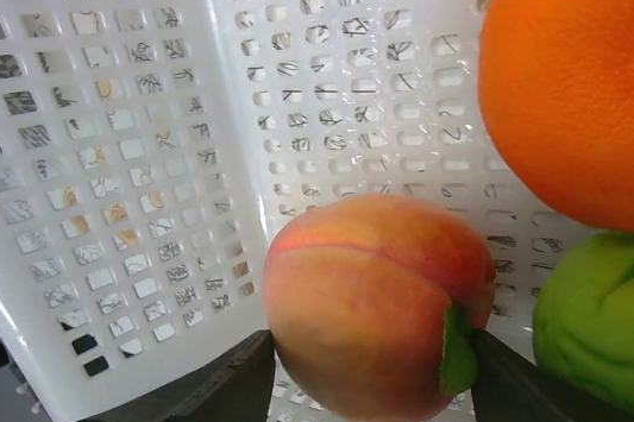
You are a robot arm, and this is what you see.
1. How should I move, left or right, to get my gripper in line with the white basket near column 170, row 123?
Left
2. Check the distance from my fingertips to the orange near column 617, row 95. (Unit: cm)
Approx. 9.7 centimeters
